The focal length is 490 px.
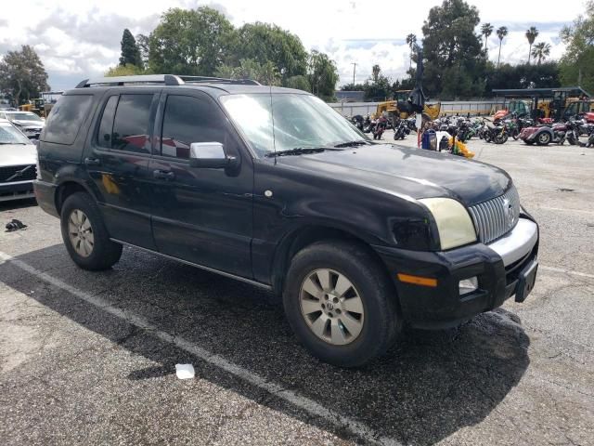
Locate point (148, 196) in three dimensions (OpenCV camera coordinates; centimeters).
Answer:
(-127, -23, 421)

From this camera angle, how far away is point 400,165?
3.48 meters

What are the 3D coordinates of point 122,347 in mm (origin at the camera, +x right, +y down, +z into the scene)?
(-1260, 904, 3580)

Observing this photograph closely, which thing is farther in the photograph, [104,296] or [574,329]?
[104,296]

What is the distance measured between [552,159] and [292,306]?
15757 millimetres

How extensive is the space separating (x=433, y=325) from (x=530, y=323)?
1478mm

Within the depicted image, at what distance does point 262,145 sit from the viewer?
11.9ft

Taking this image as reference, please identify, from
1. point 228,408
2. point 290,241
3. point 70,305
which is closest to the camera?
point 228,408

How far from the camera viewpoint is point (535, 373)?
321 cm

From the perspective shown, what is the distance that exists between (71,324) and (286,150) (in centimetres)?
222

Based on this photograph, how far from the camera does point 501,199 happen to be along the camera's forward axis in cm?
342

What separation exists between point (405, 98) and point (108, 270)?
136 ft

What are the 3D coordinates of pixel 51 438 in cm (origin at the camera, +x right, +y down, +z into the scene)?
(-130, 114, 262)

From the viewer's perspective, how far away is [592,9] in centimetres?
5972

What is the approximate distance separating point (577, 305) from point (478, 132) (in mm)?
23330

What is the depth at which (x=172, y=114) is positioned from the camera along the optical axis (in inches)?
162

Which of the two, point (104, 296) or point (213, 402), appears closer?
point (213, 402)

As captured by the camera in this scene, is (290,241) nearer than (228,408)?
No

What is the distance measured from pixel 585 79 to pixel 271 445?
72027mm

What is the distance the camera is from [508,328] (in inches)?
152

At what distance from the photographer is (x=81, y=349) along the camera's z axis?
140 inches

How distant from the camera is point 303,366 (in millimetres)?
3309

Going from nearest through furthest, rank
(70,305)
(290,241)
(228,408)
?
(228,408) → (290,241) → (70,305)
